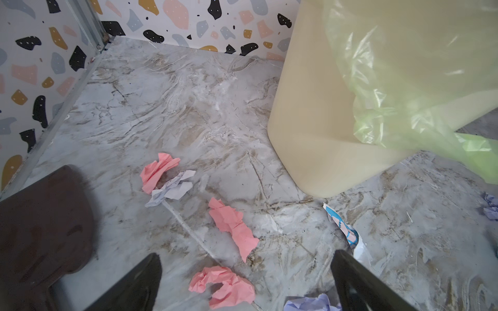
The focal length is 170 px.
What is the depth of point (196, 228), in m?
0.254
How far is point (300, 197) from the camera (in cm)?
29.9
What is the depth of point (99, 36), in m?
0.427
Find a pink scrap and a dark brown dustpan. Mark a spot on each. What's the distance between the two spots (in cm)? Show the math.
Pink scrap: at (227, 217), depth ≈ 24.7 cm
Dark brown dustpan: at (45, 215), depth ≈ 23.4 cm
Offset in the image plane ≈ 24.4 cm
Depth offset = 24.7 - 23.4 = 1.3 cm
Total distance = √(offset in the image plane² + depth offset²) = √(24.4² + 1.3²) = 24.4 cm
